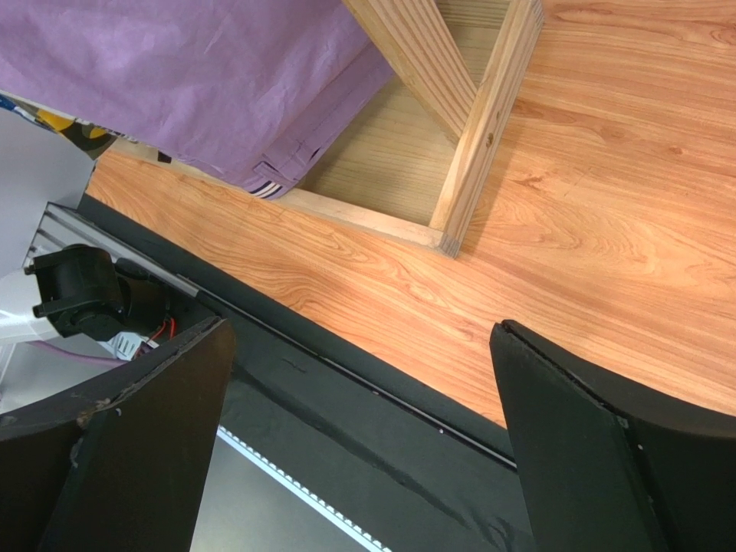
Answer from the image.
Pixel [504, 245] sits 17.3 inches from the camera.
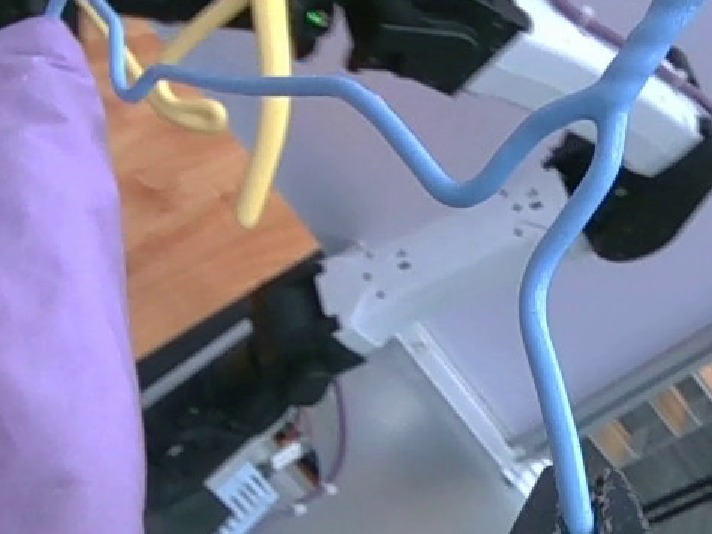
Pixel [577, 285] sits 38.8 inches from the camera.
